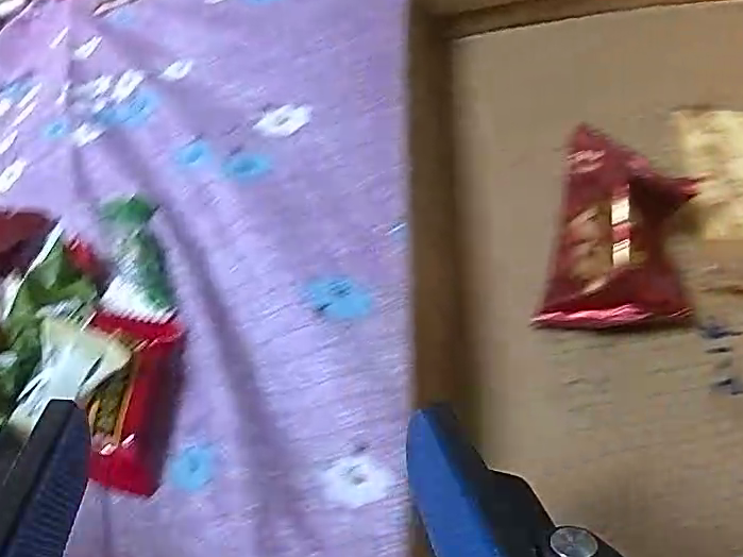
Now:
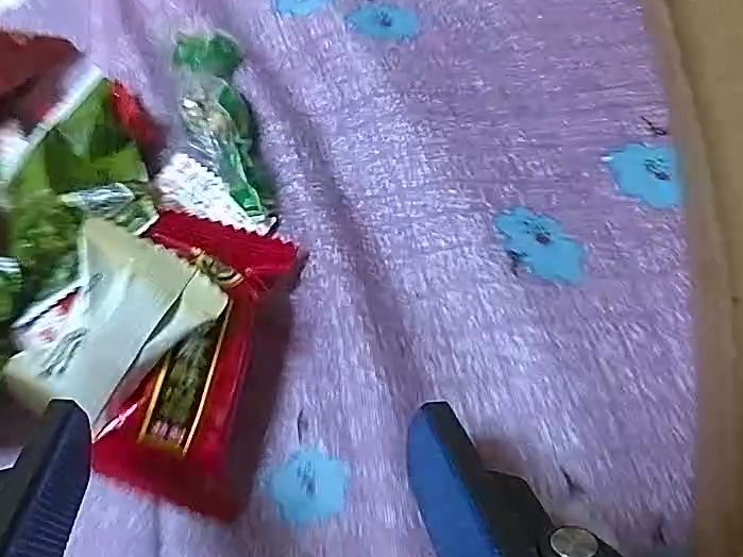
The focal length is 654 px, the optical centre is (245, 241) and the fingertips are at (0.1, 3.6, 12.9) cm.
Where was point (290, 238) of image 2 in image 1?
[181, 319]
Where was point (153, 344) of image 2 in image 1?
[87, 385]
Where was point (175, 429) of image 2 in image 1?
[106, 436]
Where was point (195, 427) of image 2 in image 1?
[118, 435]
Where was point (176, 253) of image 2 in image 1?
[105, 332]
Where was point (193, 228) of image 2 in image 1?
[119, 318]
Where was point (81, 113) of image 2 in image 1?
[50, 257]
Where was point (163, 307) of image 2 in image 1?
[91, 362]
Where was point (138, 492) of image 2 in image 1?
[95, 484]
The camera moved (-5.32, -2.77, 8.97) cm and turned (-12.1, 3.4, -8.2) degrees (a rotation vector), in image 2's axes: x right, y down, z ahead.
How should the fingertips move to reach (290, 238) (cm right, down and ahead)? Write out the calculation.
In image 1: (181, 319)
Lens distortion: small
With the camera's turn undone = (181, 319) rotated by (12.1, -3.4, 8.2) degrees = (141, 168)
Shift in x = 141 - 290 = -149 px
Pixels from centre = 141 - 245 = -104 px
Depth = (focal length * move right - pixels from centre * move ahead) / shift = (654 * (-5.32) - (-104) * 8.97) / (-149) = (-3479.28 - (-932.88)) / (-149) = -2546.4 / (-149) = 17.1 cm
Right of the camera = (x - centre x) * depth / focal length = (290 - 245) * 17.1 / 654 = 1.2 cm
Down from the camera = (y - centre y) * depth / focal length = (238 - 241) * 17.1 / 654 = -0.1 cm
From the fingertips = (right, down, depth) - fingertips = (1.2, -0.1, 17.1) - (0.1, 3.6, 12.9) = (1.1, -3.7, 4.2) cm
Between the fingers? no
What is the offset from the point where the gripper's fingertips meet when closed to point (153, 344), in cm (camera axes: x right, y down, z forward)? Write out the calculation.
In image 1: (87, 385)
Lens distortion: small
With the camera's turn undone = (87, 385) rotated by (12.1, -3.4, 8.2) degrees = (40, 220)
Shift in y = 220 - 344 = -124 px
Pixels from centre = 220 - 241 = -21 px
Depth = (focal length * move down - pixels from centre * move ahead) / shift = (654 * (-2.77) - (-21) * 8.97) / (-124) = (-1811.58 - (-188.37)) / (-124) = -1623.21 / (-124) = 13.1 cm
Right of the camera = (x - centre x) * depth / focal length = (153 - 245) * 13.1 / 654 = -1.8 cm
Down from the camera = (y - centre y) * depth / focal length = (344 - 241) * 13.1 / 654 = 2.1 cm
From the fingertips = (right, down, depth) - fingertips = (-1.8, 2.1, 13.1) - (0.1, 3.6, 12.9) = (-1.9, -1.5, 0.2) cm
Between the fingers? maybe
